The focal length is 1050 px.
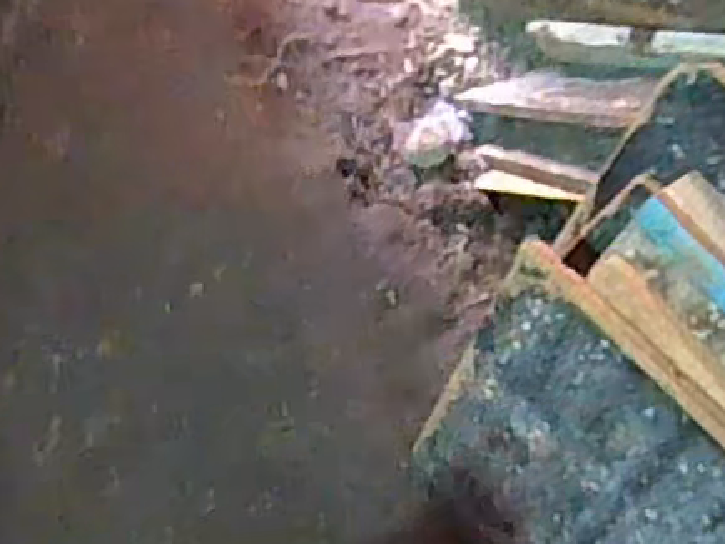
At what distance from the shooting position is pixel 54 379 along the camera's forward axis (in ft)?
4.944

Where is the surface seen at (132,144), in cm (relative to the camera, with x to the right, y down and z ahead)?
(-35.7, -20.0, 166.5)

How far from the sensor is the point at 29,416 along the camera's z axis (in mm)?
1495

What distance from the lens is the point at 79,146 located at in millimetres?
1682

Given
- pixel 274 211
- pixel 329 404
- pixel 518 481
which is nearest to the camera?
pixel 518 481

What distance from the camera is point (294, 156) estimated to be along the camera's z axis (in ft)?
5.325

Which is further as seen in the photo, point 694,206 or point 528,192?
point 528,192

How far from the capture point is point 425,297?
4.829ft

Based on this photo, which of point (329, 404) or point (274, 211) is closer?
point (329, 404)

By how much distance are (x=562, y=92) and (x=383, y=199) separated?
1.000 feet

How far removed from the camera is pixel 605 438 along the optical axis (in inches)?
43.78

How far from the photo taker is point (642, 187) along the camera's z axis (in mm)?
1050

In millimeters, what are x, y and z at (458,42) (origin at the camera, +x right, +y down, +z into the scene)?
(162, -383, 1746)

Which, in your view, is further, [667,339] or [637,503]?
[637,503]

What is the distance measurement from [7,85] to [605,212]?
1.057 metres

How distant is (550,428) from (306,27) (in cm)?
87.8

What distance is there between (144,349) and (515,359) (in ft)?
1.900

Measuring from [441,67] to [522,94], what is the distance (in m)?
0.205

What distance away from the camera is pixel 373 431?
139.9 centimetres

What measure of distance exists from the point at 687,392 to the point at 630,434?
0.336 feet

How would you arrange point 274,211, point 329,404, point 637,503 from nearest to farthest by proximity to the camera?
1. point 637,503
2. point 329,404
3. point 274,211

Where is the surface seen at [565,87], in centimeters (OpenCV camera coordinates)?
(29.4, -26.6, 150.0)

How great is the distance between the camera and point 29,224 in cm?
161.9
